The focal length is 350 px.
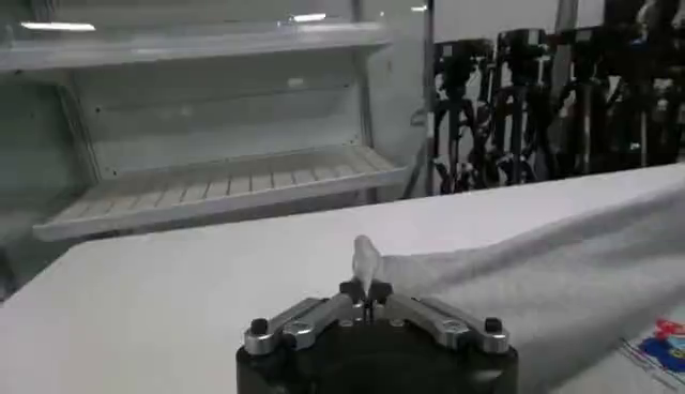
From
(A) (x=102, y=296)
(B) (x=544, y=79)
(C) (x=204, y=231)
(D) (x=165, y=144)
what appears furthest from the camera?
(B) (x=544, y=79)

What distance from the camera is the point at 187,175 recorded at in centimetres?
109.5

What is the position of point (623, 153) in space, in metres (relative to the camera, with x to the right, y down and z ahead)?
(0.961, -0.165, 1.201)

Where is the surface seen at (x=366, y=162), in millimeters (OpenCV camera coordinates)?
(72, -122, 1098)

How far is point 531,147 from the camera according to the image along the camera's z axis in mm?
1361

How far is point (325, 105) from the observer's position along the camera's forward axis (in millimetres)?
1242

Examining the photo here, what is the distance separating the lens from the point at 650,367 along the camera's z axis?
0.844ft

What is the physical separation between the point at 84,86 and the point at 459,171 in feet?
3.85

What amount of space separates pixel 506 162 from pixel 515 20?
78.9 centimetres

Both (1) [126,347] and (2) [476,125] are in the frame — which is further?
(2) [476,125]

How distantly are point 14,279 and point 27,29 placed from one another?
2.177 ft

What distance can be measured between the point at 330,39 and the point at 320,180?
359mm

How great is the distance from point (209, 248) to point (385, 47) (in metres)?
0.79

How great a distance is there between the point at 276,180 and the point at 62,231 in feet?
1.69

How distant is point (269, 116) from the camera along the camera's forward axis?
47.41 inches

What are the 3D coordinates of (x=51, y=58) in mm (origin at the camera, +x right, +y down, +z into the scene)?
(-603, -296, 726)

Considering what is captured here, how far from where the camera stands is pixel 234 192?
0.92 metres

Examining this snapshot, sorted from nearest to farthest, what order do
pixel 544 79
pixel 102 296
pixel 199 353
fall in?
pixel 199 353 → pixel 102 296 → pixel 544 79

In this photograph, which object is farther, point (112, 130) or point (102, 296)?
point (112, 130)

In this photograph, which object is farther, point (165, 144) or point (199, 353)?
point (165, 144)

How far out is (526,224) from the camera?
48.7cm

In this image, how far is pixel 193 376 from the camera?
0.28 metres

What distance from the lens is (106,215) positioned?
0.83 m
